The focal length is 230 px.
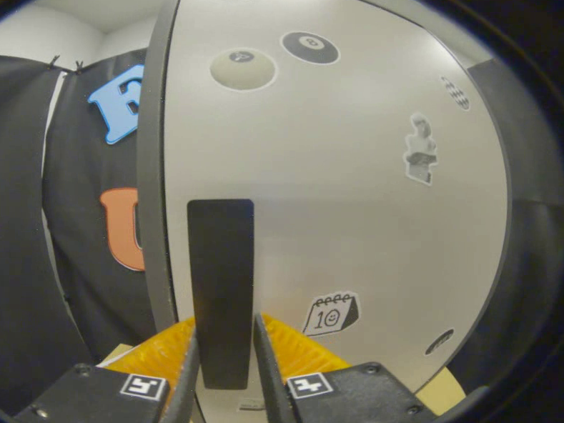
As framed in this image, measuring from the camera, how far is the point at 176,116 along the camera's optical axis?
0.12 meters

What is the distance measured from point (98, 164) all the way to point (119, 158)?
0.282 feet

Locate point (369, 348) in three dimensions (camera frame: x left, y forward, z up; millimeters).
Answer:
(-91, 171, -137)

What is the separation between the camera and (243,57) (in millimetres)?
126

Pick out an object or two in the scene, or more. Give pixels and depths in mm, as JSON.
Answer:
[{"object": "door", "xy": [329, 202], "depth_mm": 143}]

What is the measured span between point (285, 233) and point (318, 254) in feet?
0.09

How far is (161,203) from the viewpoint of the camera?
0.400ft

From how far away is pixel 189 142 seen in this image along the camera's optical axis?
0.408 ft

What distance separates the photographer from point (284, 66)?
0.438 ft

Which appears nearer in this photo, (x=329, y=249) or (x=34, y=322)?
(x=329, y=249)

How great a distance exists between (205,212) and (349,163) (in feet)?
0.31

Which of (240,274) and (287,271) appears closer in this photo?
(240,274)

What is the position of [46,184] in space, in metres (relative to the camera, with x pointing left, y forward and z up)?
(0.846, 0.536, 0.151)

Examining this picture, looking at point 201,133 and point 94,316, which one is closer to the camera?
point 201,133

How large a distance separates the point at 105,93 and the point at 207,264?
1.00m

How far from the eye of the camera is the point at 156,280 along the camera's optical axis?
12.6 centimetres

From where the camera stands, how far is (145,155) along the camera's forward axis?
11.9 cm

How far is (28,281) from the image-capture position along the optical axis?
0.40 m
